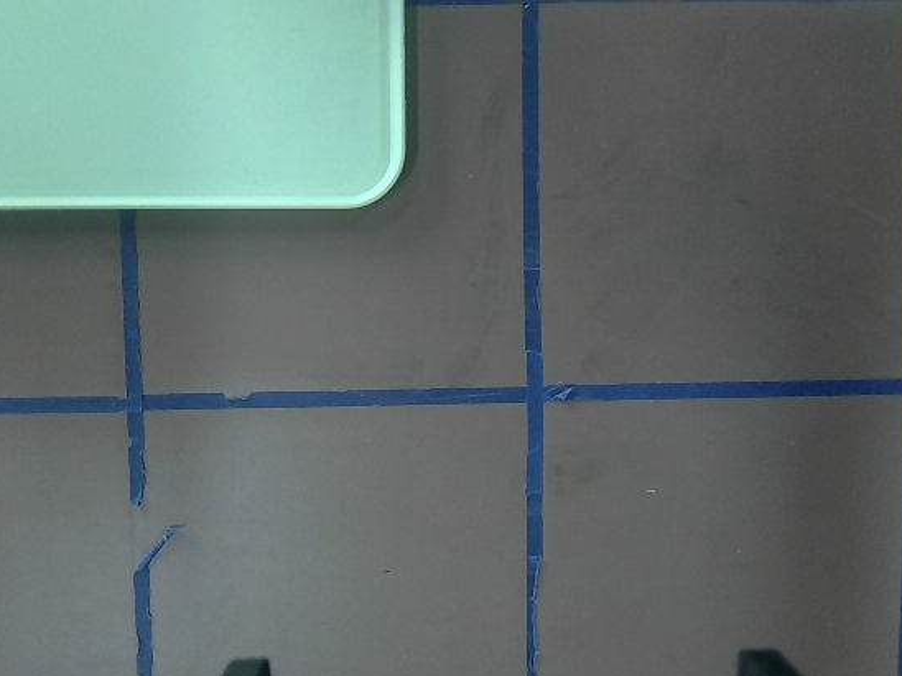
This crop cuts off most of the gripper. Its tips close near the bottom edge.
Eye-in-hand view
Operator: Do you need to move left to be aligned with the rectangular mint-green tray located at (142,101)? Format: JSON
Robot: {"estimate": true}
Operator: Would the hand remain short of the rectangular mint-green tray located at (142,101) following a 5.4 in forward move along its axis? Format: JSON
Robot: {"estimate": true}
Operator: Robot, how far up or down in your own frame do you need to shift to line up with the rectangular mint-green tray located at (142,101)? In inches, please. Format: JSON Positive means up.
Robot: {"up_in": 7.9}
